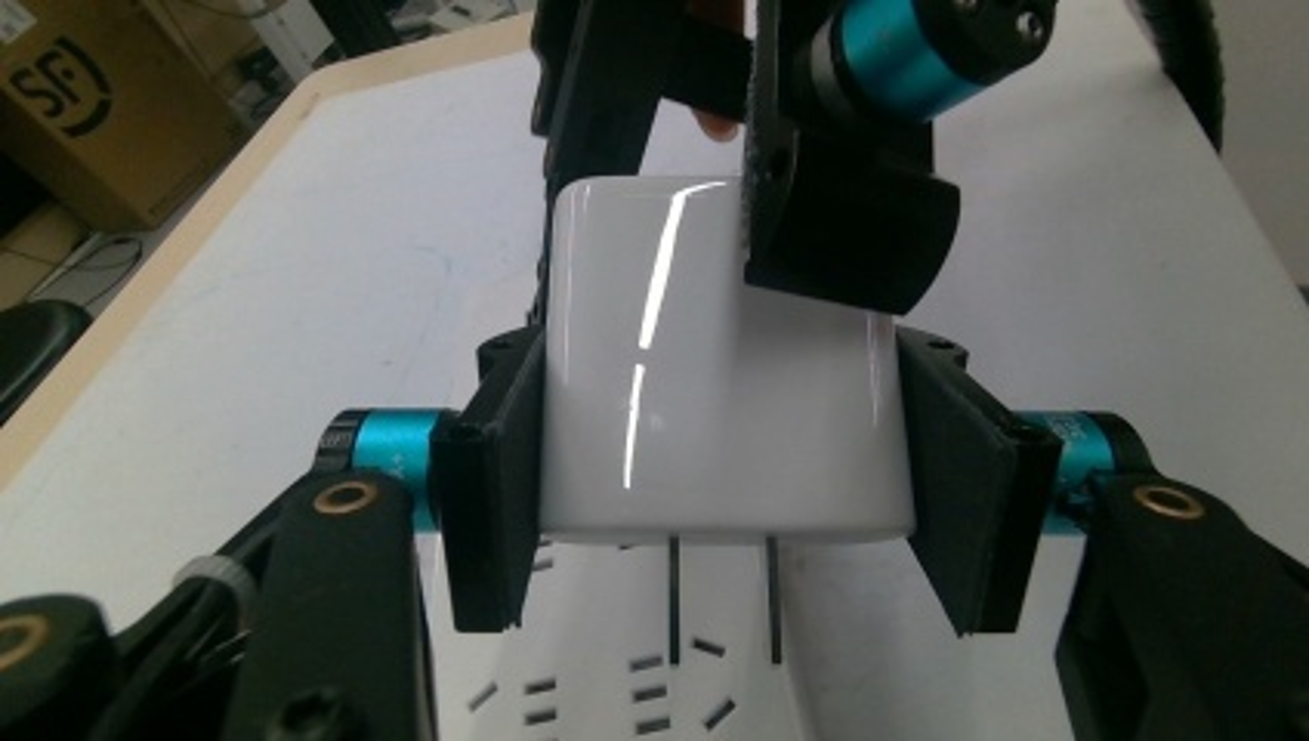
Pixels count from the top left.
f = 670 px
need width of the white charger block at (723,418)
4.9 centimeters.
